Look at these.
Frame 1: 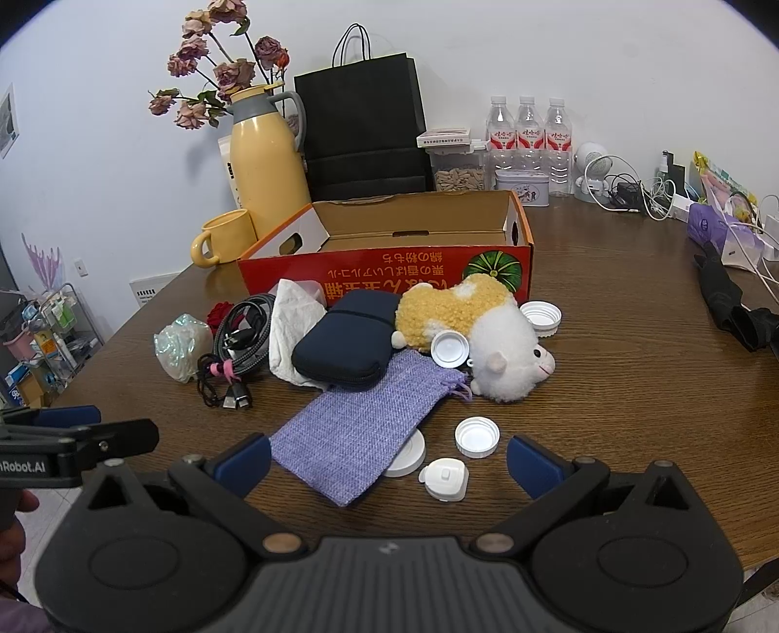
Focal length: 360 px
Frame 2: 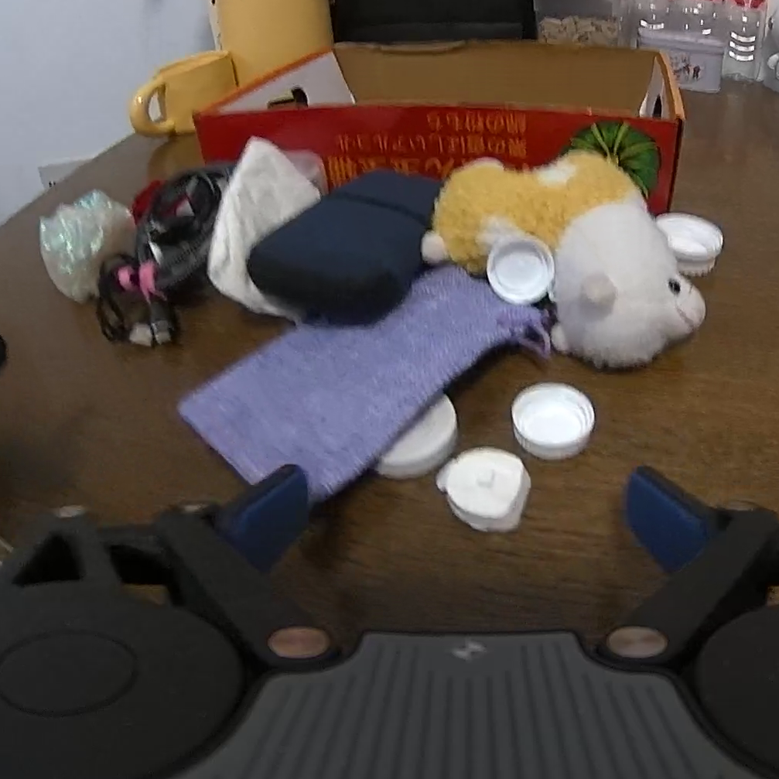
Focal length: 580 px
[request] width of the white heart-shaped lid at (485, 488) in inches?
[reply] 1.2
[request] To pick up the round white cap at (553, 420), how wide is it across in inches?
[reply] 1.2
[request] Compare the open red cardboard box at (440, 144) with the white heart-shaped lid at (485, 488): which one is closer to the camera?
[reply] white heart-shaped lid
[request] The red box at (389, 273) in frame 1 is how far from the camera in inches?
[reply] 14.2
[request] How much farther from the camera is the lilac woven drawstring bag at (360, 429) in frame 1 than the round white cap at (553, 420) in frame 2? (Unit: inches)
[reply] 1.7
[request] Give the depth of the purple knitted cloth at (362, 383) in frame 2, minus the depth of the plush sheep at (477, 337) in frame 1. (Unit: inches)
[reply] -1.8
